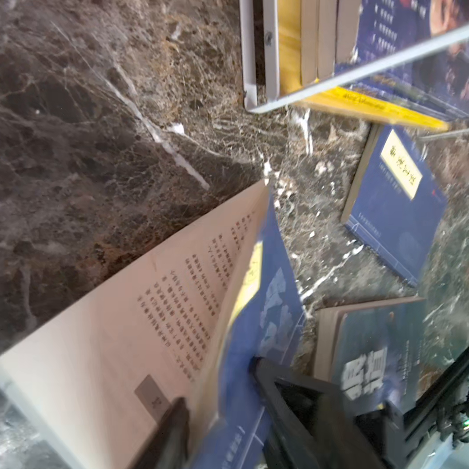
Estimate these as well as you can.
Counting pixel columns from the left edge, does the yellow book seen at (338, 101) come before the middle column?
no
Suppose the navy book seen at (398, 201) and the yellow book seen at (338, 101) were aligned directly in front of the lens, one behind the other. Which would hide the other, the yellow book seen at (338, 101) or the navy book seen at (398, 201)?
the yellow book
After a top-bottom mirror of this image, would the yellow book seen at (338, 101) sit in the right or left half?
right
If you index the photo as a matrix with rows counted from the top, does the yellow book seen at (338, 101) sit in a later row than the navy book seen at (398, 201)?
no
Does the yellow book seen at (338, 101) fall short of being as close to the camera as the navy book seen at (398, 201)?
no
